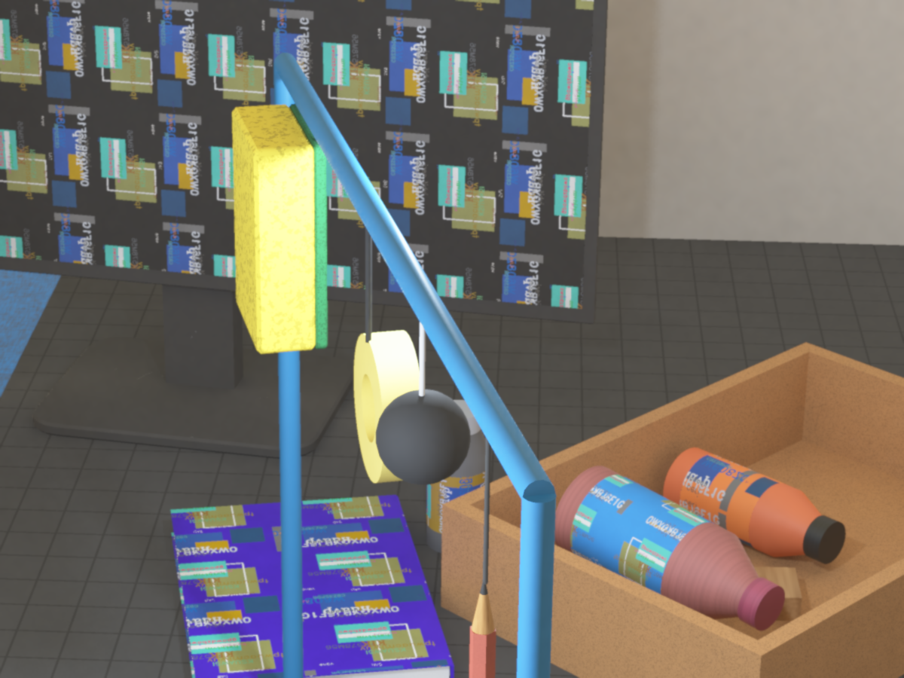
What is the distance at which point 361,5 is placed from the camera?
1.750 m

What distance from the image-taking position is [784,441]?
1.834 m

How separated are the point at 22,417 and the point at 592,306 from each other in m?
0.441

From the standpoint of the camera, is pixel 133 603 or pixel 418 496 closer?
pixel 133 603

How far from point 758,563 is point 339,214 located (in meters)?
0.404

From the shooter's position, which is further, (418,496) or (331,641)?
(418,496)

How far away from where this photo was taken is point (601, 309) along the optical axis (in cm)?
208.3

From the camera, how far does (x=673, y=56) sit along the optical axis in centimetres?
217.0

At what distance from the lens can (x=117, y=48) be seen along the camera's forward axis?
1.800 metres

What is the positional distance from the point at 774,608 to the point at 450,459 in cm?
54.1

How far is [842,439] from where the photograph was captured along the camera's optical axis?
1.822 metres

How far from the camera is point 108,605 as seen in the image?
1.615 meters

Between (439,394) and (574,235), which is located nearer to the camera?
(439,394)

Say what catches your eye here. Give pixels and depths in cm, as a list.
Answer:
- monitor (157, 192): 183.9 cm
- bottle (664, 548): 152.5 cm

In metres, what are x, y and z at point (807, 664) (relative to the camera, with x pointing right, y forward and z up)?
(0.210, 1.463, -0.192)

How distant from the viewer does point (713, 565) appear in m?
1.512

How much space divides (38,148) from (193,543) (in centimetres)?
36.3

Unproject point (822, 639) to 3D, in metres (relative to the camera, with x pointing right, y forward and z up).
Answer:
(0.219, 1.466, -0.178)
